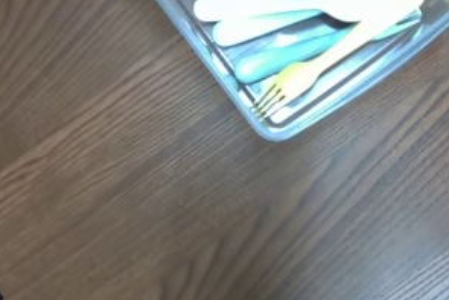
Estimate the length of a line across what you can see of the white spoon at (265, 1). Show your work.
Physical size ≈ 15.8 cm
Endpoints: (195, 1), (388, 1)
Size in pixels = 388 − 195 = 193 px
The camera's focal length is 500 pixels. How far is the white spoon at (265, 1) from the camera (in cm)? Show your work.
Distance from the camera = focal length × physical size ÷ size in pixels = 500 × 15.8 ÷ 193 = 40.9 cm
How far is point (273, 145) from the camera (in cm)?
42.4
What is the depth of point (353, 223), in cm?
41.9
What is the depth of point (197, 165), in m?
0.427
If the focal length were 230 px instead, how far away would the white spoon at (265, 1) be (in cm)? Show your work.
Distance from the camera = focal length × physical size ÷ size in pixels = 230 × 15.8 ÷ 193 = 18.8 cm
